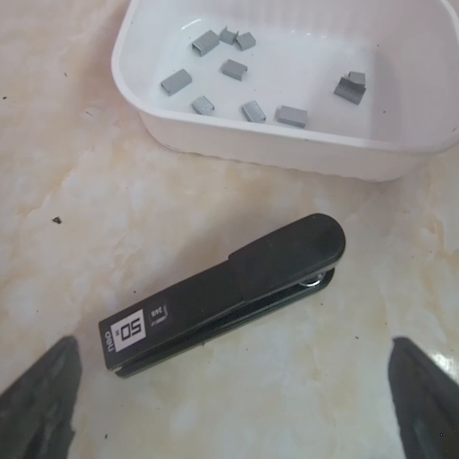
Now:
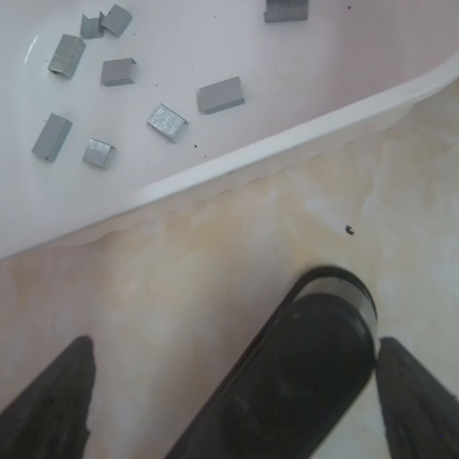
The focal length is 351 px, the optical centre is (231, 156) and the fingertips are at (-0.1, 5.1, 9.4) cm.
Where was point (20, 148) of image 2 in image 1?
[154, 77]
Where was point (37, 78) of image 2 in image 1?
[181, 44]
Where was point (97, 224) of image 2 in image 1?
[204, 126]
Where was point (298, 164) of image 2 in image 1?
[321, 175]
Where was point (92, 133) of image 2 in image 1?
[204, 93]
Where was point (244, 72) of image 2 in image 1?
[310, 111]
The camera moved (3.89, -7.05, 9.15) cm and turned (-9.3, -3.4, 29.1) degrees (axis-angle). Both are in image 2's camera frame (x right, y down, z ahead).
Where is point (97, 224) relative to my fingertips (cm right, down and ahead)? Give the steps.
Match in image 1: (204, 126)
Lens distortion: small
Without the rotation = (204, 126) rotated by (9.3, 3.4, -29.1) degrees = (198, 82)
Disparity in y = 82 - 224 = -142 px
Pixels from centre = 82 - 156 = -74 px
Depth = (focal length * move down - pixels from centre * move ahead) / disparity = (351 * (-7.05) - (-74) * 9.15) / (-142) = (-2474.55 - (-677.1)) / (-142) = -1797.45 / (-142) = 12.7 cm
Right of the camera = (x - centre x) * depth / focal length = (97 - 231) * 12.7 / 351 = -4.8 cm
Down from the camera = (y - centre y) * depth / focal length = (224 - 156) * 12.7 / 351 = 2.5 cm
From the fingertips = (right, down, depth) - fingertips = (-4.8, 2.5, 12.7) - (-0.1, 5.1, 9.4) = (-4.7, -2.6, 3.3) cm
If I closed now, would that point be between the fingertips? no
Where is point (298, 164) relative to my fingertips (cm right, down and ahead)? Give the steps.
Match in image 1: (321, 175)
Lens distortion: small
Without the rotation = (321, 175) rotated by (9.3, 3.4, -29.1) degrees = (328, 67)
Disparity in y = 67 - 164 = -97 px
Pixels from centre = 67 - 156 = -89 px
Depth = (focal length * move down - pixels from centre * move ahead) / disparity = (351 * (-7.05) - (-89) * 9.15) / (-97) = (-2474.55 - (-814.35)) / (-97) = -1660.2 / (-97) = 17.1 cm
Right of the camera = (x - centre x) * depth / focal length = (298 - 231) * 17.1 / 351 = 3.3 cm
Down from the camera = (y - centre y) * depth / focal length = (164 - 156) * 17.1 / 351 = 0.4 cm
From the fingertips = (right, down, depth) - fingertips = (3.3, 0.4, 17.1) - (-0.1, 5.1, 9.4) = (3.4, -4.7, 7.7) cm
If I closed now, would that point be between the fingertips? no
